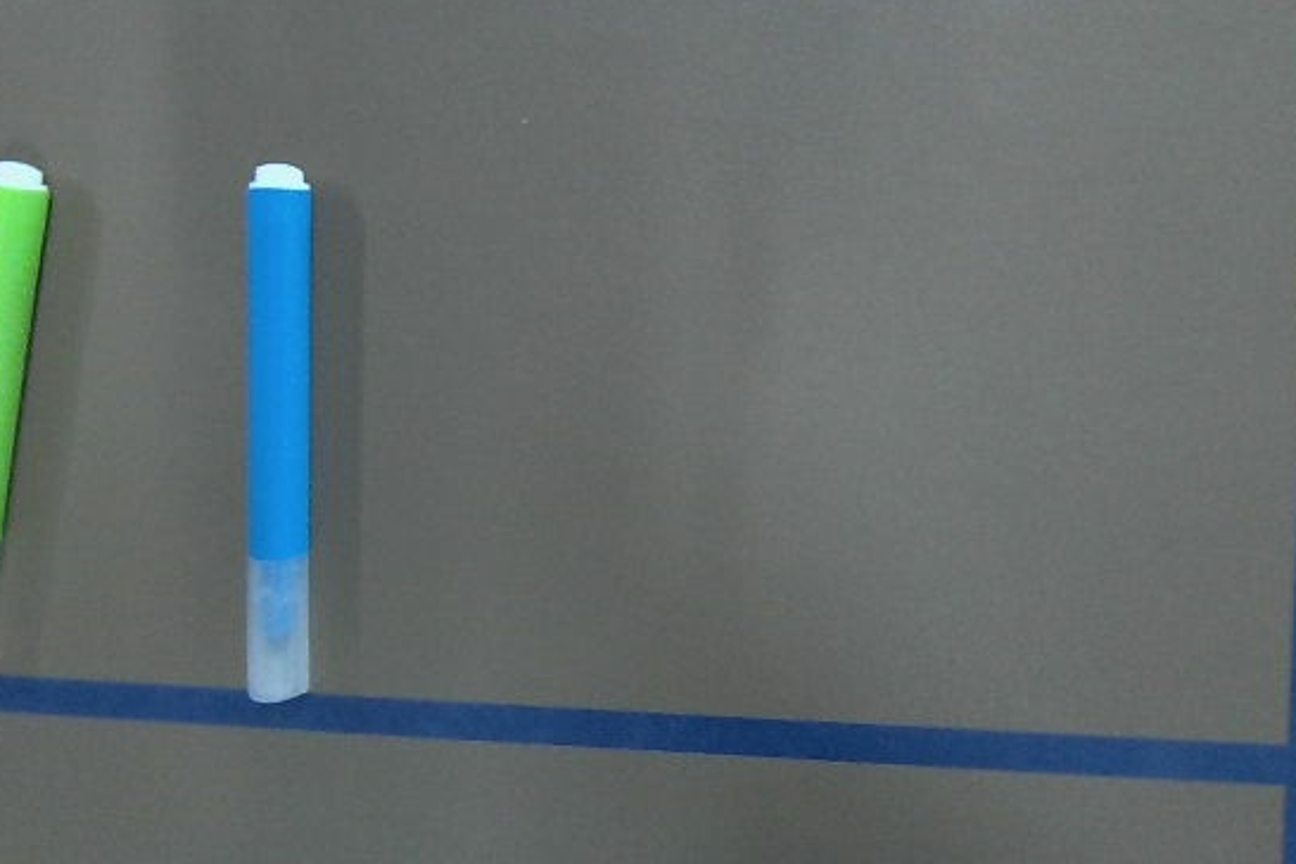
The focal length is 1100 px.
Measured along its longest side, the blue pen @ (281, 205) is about 135mm.
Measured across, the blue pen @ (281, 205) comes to 14mm.
